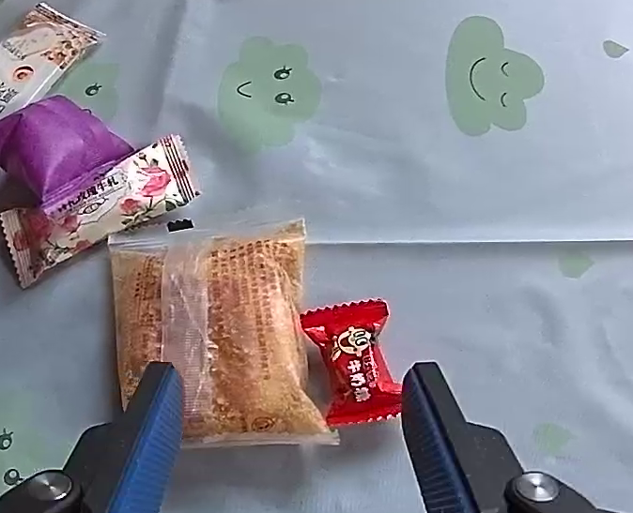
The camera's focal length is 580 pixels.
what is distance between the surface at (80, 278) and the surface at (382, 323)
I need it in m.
Just about 0.116 m.
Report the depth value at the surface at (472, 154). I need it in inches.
8.6 in or so.
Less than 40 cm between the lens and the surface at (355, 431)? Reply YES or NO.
YES
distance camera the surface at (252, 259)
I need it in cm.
The depth is 19.2 cm.
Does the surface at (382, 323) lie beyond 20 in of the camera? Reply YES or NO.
NO
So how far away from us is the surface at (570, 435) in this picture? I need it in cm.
17.1 cm, roughly.
